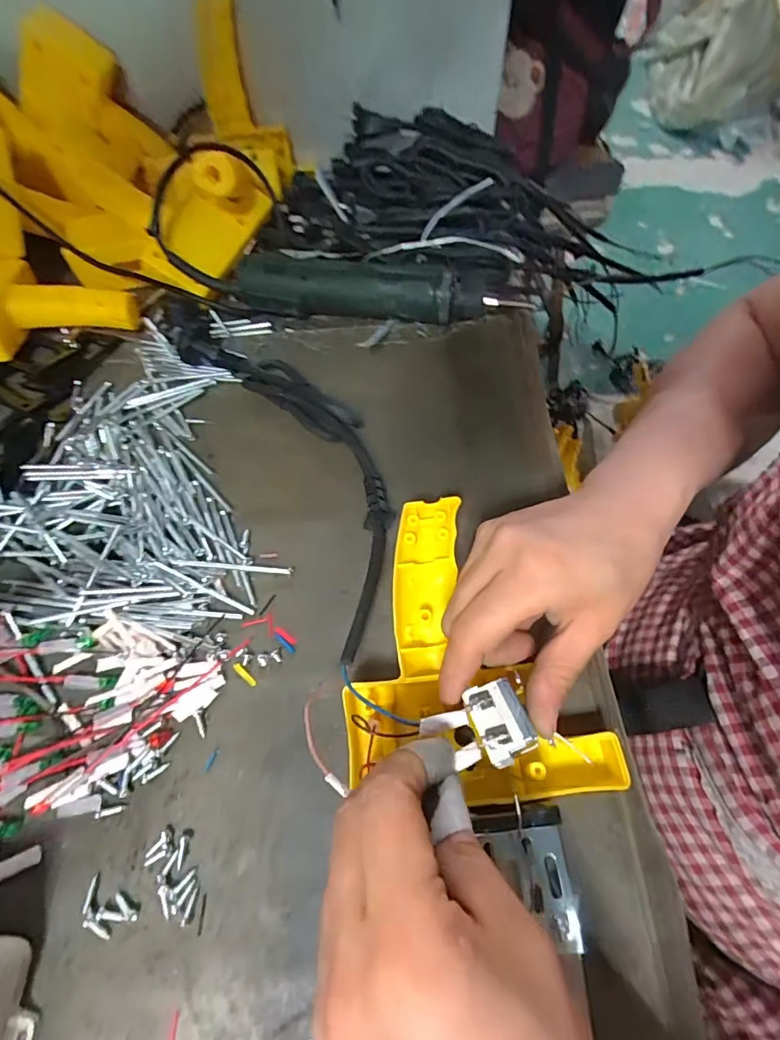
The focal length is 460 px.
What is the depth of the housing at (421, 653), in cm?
24.9
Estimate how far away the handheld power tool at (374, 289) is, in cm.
39.5
